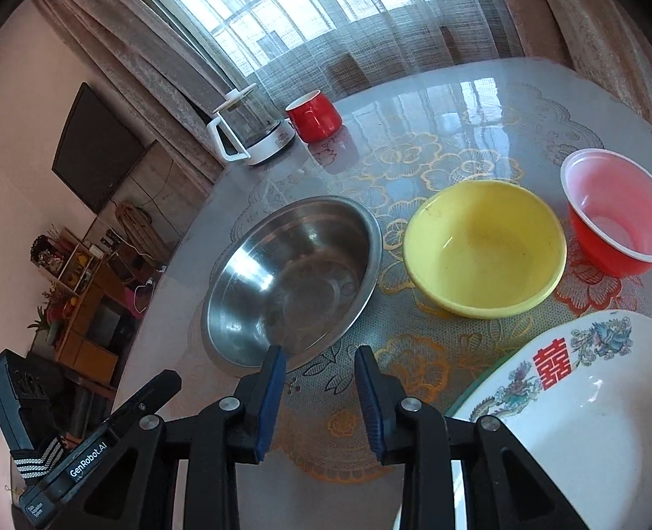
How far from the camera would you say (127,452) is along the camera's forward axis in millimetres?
46

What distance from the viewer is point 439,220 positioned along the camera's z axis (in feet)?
0.654

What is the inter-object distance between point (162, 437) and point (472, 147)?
14.65 inches

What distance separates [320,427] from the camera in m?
0.171

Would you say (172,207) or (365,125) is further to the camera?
(172,207)

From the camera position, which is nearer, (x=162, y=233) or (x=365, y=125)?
(x=365, y=125)

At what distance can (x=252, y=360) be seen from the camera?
196 mm

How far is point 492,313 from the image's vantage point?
0.401 ft

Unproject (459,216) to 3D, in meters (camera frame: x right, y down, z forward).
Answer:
(0.108, -0.041, 0.199)

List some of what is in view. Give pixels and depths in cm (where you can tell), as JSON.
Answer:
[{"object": "steel bowl", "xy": [290, 277], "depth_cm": 27.7}, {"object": "decorated plate", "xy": [589, 413]}, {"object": "yellow bowl", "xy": [483, 246], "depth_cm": 19.2}]

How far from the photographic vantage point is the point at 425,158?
0.992 feet

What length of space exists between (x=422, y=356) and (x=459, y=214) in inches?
4.55

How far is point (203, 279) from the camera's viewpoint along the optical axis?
0.386 metres

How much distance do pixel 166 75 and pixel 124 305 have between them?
2.286 metres

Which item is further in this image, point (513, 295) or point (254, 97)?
point (254, 97)

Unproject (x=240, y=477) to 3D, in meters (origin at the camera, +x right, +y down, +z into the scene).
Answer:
(-0.071, 0.176, 0.166)

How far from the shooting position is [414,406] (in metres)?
0.074

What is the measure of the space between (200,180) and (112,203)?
96.2cm
